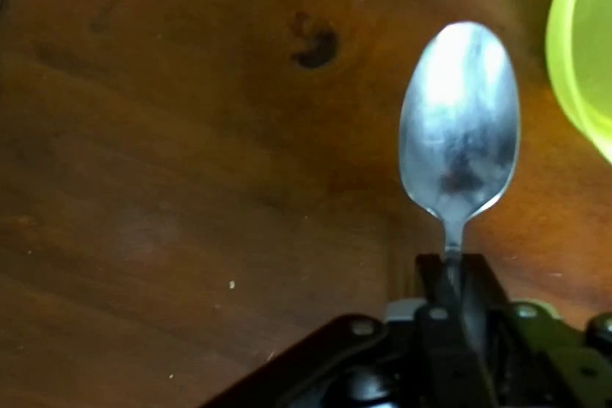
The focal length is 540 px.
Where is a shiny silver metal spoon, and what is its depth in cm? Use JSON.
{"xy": [458, 132], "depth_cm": 15.7}
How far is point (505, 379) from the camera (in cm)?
12.8
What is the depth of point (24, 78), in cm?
21.5
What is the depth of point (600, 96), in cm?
22.7
